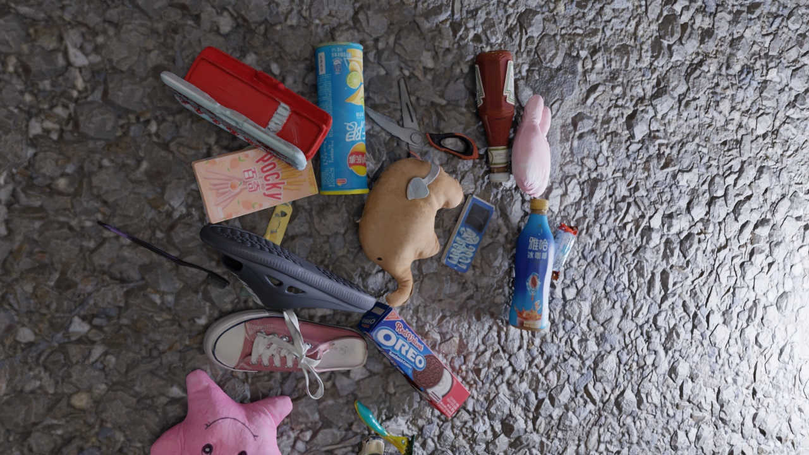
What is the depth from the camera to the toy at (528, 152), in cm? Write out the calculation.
Edge pixels: (534, 94), (533, 197)
Real size across the line of sight ≈ 16.8 cm
Apparent size = sqrt((534 - 533)^2 + (197 - 94)^2) = 103 px
Focal length ≈ 580 px
Depth = focal length * real size / apparent size = 580 * 16.8 / 103 = 94.6 cm
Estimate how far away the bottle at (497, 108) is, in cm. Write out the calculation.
Edge pixels: (493, 50), (501, 182)
Real size across the line of sight ≈ 21.2 cm
Apparent size = sqrt((501 - 493)^2 + (182 - 50)^2) = 132 px
Depth = focal length * real size / apparent size = 580 * 21.2 / 132 = 93.2 cm
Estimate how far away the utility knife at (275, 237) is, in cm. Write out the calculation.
Edge pixels: (286, 203), (250, 296)
Real size across the line of sight ≈ 14.4 cm
Apparent size = sqrt((286 - 250)^2 + (296 - 203)^2) = 100 px
Depth = focal length * real size / apparent size = 580 * 14.4 / 100 = 83.5 cm
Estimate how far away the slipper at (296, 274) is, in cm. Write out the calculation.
Edge pixels: (200, 231), (363, 313)
Real size across the line of sight ≈ 25.1 cm
Apparent size = sqrt((363 - 200)^2 + (313 - 231)^2) = 182 px
Depth = focal length * real size / apparent size = 580 * 25.1 / 182 = 80.0 cm
